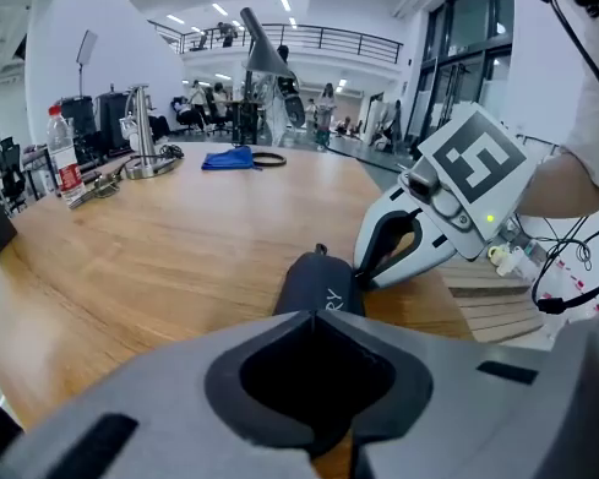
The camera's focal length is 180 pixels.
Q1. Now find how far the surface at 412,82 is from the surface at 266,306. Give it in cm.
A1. About 611cm.

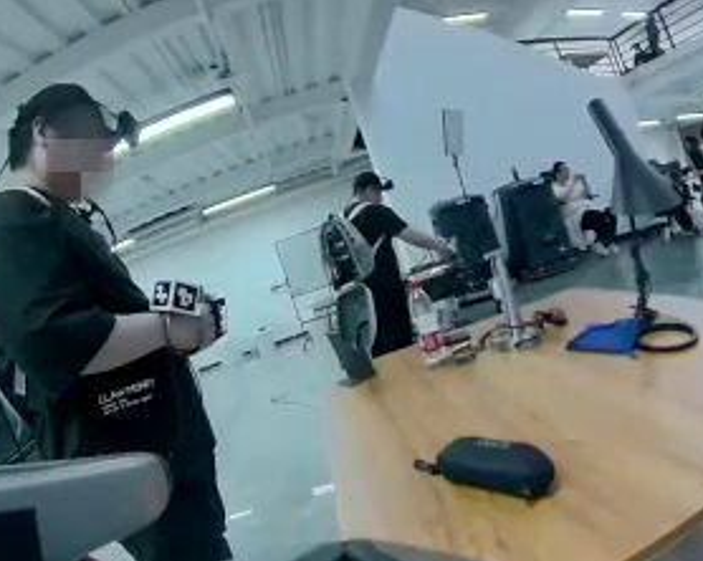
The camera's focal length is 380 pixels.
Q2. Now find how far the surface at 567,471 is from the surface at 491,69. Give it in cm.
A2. About 486cm.

